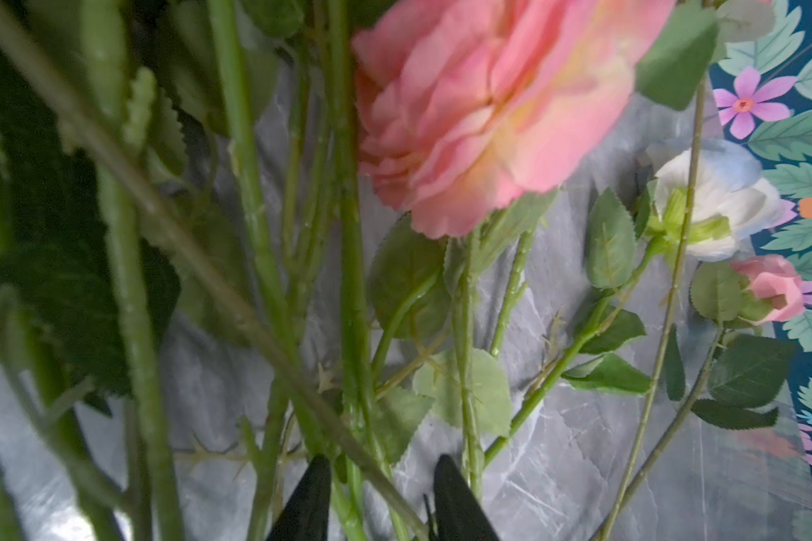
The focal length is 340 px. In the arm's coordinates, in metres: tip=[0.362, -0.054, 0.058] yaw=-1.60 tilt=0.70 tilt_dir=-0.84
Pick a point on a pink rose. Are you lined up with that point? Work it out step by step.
Pink rose: at (497, 60)
Spot straight below the gripper: (346, 433)
Offset right in the picture ≈ 0.001 m
Offset up in the picture ≈ 0.089 m
Picture right, in the arm's axes = (cos(yaw), sin(yaw)) = (cos(-1.60), sin(-1.60)) = (-0.029, -1.000)
Picture up, in the arm's axes = (-sin(yaw), cos(yaw)) = (1.000, -0.029)
Move = offset right * picture right + offset up * picture up = 0.001 * (-0.029, -1.000) + 0.089 * (1.000, -0.029) = (0.089, -0.004) m
New position = tip + move = (0.362, -0.054) + (0.089, -0.004) = (0.451, -0.058) m
Distance to move = sqrt(0.089^2 + (-0.004)^2) = 0.089 m
Lined up (within 0.02 m)? 0.089 >= 0.02, so no
